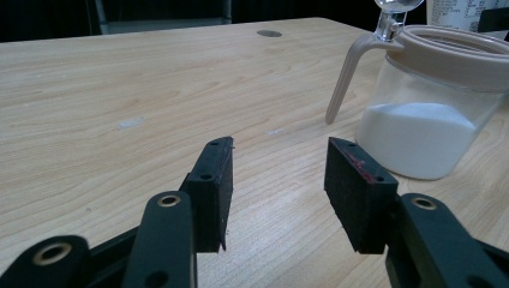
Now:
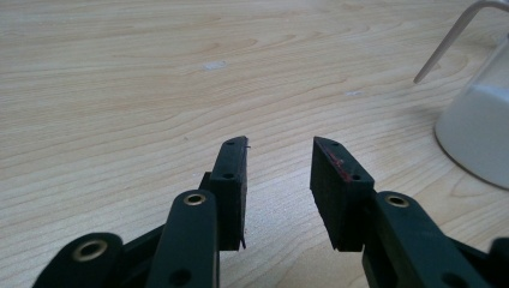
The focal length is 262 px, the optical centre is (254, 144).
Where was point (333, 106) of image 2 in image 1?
[255, 147]
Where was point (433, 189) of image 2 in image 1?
hidden
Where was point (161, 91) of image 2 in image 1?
[65, 159]
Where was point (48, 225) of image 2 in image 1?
out of view
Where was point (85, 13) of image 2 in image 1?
out of view
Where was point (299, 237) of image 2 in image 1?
out of view
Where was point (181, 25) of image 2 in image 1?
[99, 85]
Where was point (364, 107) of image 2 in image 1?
[286, 144]
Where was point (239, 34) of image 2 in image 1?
[161, 87]
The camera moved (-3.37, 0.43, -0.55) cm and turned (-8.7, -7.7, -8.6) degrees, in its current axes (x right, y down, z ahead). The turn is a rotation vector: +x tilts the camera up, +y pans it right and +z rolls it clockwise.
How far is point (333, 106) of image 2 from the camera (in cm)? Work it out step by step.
In image 1: (255, 147)
Lens distortion: small
Without the rotation = (255, 147) rotated by (8.7, 7.7, 8.6) degrees = (293, 110)
Disparity in x = 293 − 333 = -40 px
Pixels from centre = 293 − 254 = 39 px
Depth = (focal length × move right − pixels from centre × move ahead) ÷ disparity = (262 × (-3.37) − 39 × (-0.55)) ÷ (-40) = (-882.94 − (-21.45)) ÷ (-40) = -861.49 ÷ (-40) = 21.5 cm
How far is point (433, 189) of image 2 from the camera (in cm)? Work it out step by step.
In image 1: hidden, so can't triangulate
Depth by eye ≈ 16.5 cm
